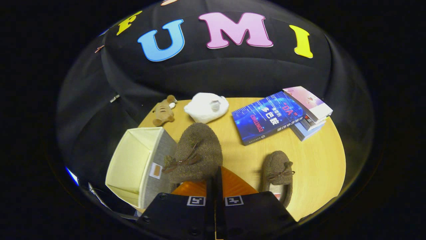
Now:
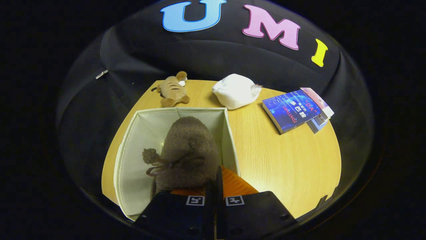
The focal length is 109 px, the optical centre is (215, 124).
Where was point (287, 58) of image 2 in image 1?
[263, 60]
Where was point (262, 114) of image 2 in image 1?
[231, 126]
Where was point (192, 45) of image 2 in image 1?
[174, 70]
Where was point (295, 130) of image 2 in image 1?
[267, 139]
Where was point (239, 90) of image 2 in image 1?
[199, 108]
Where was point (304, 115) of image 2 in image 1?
[276, 121]
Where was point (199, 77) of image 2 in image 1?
[188, 97]
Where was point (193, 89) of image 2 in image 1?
[180, 109]
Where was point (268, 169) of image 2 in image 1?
hidden
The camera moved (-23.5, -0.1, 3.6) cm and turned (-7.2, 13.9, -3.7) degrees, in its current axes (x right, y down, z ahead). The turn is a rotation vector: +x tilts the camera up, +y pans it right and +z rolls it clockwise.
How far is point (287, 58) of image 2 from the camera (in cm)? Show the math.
In image 1: (263, 60)
Lens distortion: too large to triangulate
Depth: about 40.6 cm
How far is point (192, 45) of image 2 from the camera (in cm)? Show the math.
In image 1: (174, 70)
Lens distortion: too large to triangulate
Depth: about 40.6 cm
